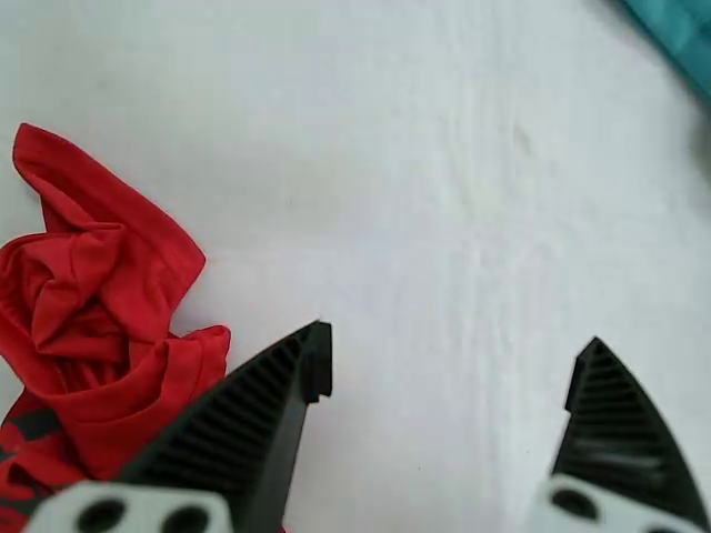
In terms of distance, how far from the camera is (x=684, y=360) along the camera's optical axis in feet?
0.689

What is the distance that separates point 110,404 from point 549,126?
0.688 feet

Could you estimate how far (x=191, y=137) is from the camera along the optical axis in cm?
23.1

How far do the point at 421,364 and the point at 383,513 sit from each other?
79mm

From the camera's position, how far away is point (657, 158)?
0.199 m

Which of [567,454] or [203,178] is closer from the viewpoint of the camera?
[567,454]

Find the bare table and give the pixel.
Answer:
(467,143)

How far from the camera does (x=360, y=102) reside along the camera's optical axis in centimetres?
21.5

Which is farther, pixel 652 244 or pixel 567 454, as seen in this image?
pixel 652 244

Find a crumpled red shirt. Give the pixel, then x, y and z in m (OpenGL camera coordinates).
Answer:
(90, 323), at (-0.125, -0.027, -0.238)

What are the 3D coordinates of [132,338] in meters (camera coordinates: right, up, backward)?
(-0.101, -0.032, -0.227)

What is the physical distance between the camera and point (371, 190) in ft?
0.723

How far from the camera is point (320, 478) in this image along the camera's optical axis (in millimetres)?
248

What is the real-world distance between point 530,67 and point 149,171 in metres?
0.175

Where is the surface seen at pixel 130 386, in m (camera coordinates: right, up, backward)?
(-0.093, -0.050, -0.207)

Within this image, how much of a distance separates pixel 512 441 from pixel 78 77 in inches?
10.34

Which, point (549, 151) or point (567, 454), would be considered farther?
point (549, 151)

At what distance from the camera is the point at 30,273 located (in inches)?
9.28

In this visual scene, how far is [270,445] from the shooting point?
0.300 feet
